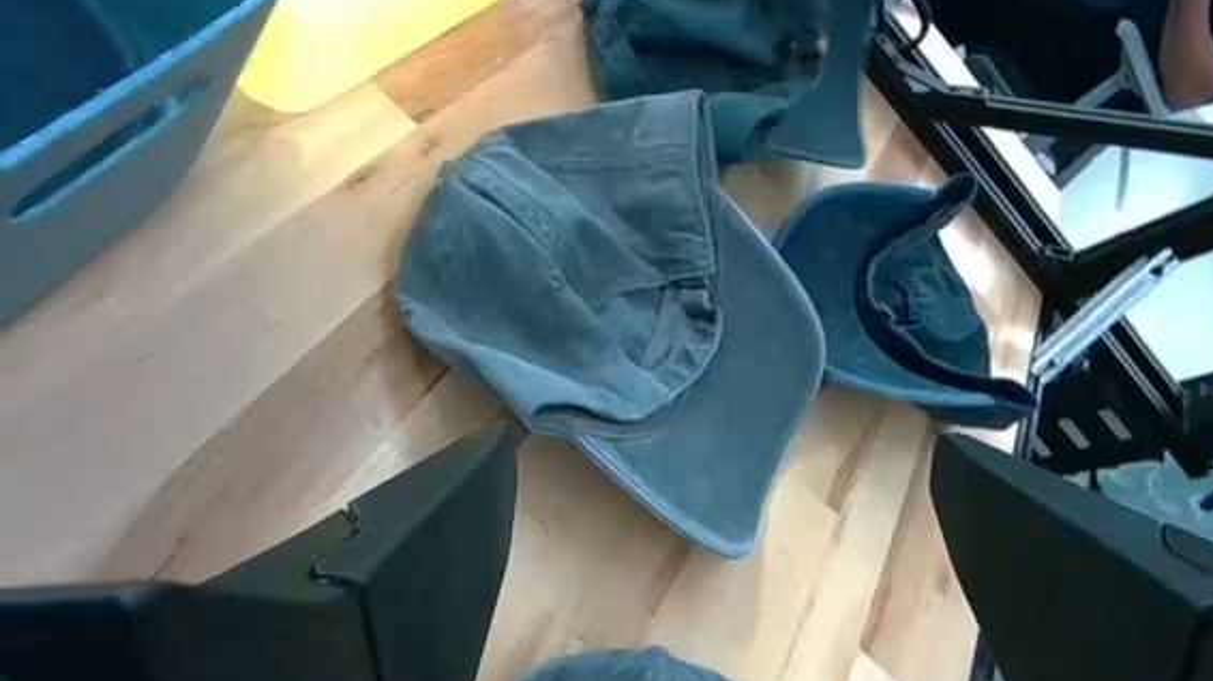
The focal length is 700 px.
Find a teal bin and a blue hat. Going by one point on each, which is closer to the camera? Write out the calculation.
Teal bin: pixel (131, 28), depth: about 25.8 cm
Blue hat: pixel (736, 26), depth: about 42.1 cm
Compare the depths: 25.8 < 42.1
Answer: teal bin
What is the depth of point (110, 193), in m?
0.199
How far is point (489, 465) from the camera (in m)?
0.089
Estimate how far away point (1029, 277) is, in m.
0.672
